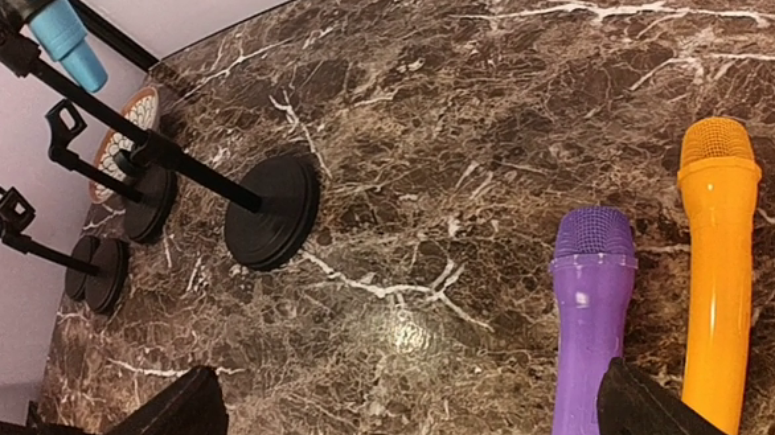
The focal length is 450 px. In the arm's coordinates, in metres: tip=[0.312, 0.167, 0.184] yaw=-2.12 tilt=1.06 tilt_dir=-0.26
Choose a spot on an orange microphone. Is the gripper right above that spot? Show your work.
Orange microphone: pixel (718, 173)
Spot straight below the gripper: (555, 399)
Offset right in the picture ~ 0.110 m
Offset up in the picture ~ 0.094 m
Picture right, in the arm's axes = (cos(yaw), sin(yaw)) = (cos(-2.12), sin(-2.12)) = (-0.522, -0.853)
Picture up, in the arm's axes = (-sin(yaw), cos(yaw)) = (0.853, -0.522)
Move = offset right * picture right + offset up * picture up = 0.110 * (-0.522, -0.853) + 0.094 * (0.853, -0.522) = (0.023, -0.143) m
Target = tip + move = (0.312, 0.167) + (0.023, -0.143) = (0.335, 0.024) m
Distance to move = sqrt(0.023**2 + (-0.143)**2) = 0.145 m
Lined up (within 0.02 m)? 0.145 >= 0.02, so no
